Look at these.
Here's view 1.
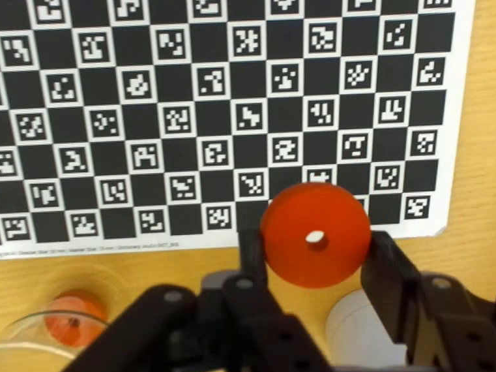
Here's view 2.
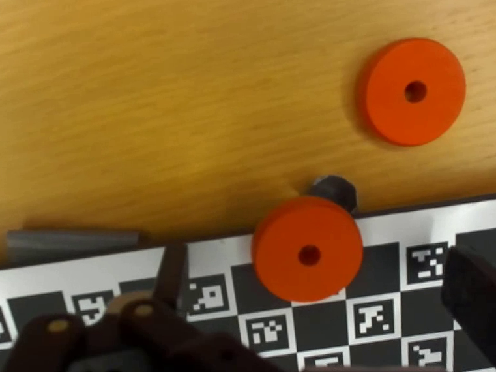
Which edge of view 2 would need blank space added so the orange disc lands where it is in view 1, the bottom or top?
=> top
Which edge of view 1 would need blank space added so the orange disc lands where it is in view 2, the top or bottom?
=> bottom
